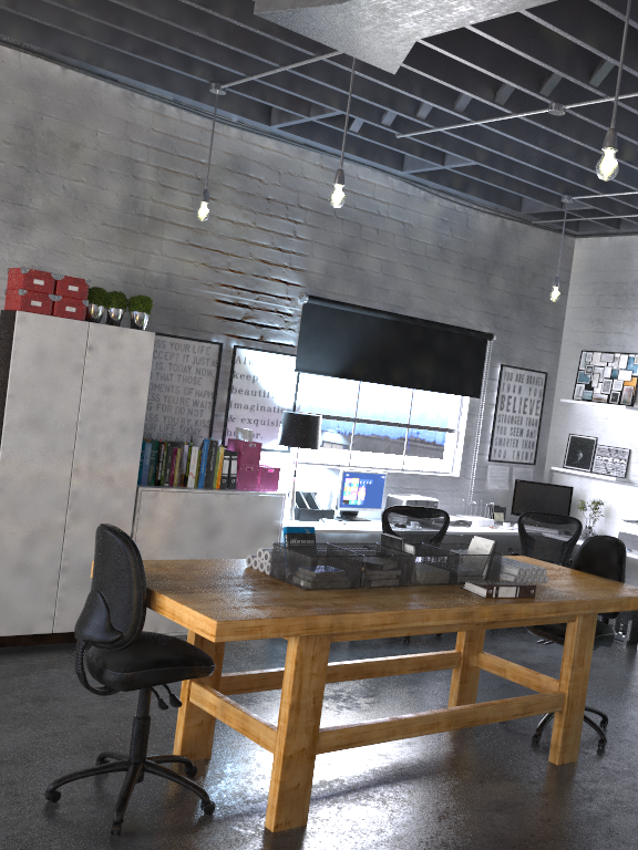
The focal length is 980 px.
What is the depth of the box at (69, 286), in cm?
615.0
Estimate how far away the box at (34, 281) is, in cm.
600.5
